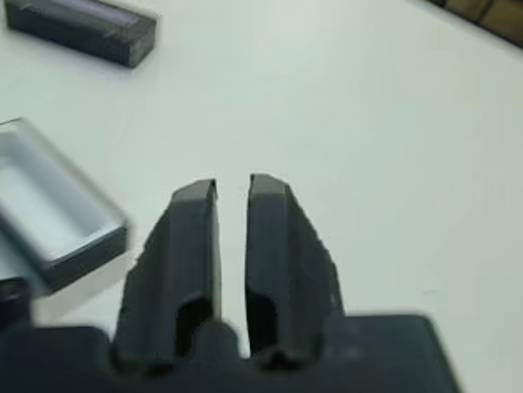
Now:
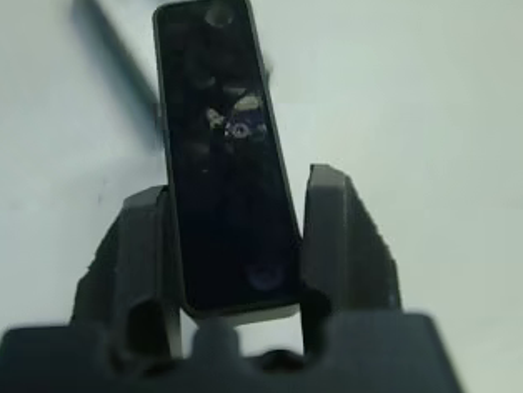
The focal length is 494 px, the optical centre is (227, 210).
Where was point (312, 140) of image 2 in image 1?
hidden
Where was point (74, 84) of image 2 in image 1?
out of view
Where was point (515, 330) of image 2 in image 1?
out of view
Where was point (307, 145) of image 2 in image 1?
hidden
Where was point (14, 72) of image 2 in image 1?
out of view
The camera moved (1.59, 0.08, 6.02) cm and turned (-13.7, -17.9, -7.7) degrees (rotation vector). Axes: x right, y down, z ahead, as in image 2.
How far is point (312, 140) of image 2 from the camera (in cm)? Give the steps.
In image 1: hidden, so can't triangulate
Depth ≈ 20.2 cm
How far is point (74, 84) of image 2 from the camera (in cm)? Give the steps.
In image 1: out of view, so can't triangulate
Depth ≈ 21.5 cm
